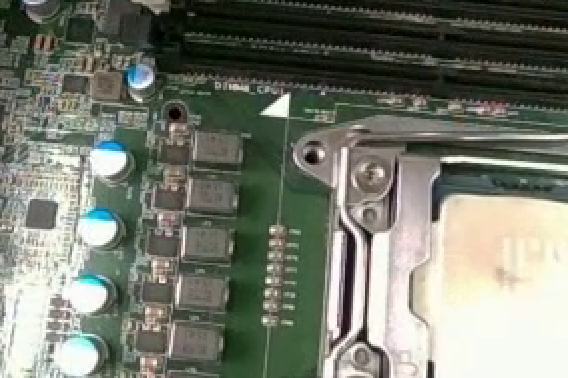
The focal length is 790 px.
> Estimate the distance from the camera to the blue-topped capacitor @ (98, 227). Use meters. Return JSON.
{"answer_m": 0.17}
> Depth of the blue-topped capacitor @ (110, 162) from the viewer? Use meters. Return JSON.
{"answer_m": 0.17}
